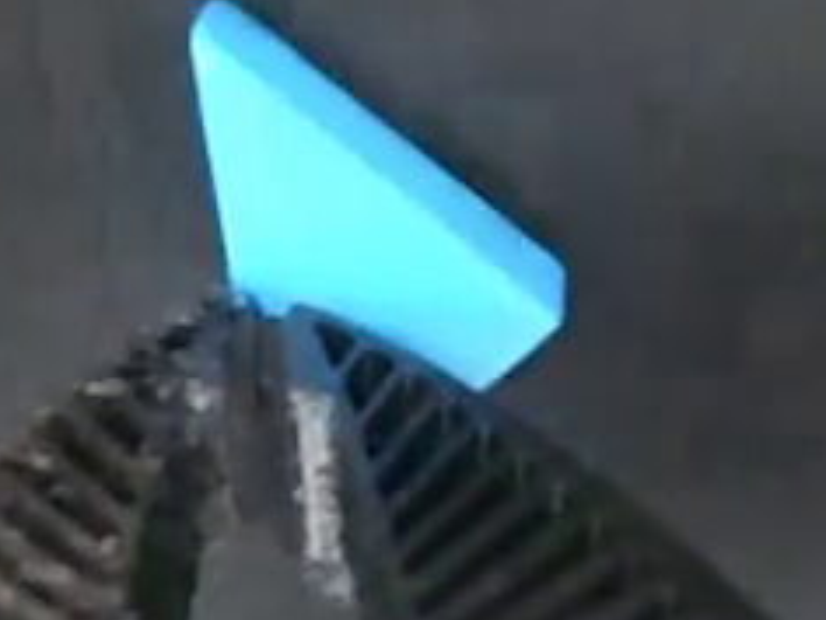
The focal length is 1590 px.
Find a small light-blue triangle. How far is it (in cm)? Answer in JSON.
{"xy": [358, 208], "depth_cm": 11.9}
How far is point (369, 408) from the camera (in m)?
0.117
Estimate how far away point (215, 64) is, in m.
0.114
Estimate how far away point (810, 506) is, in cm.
13.6
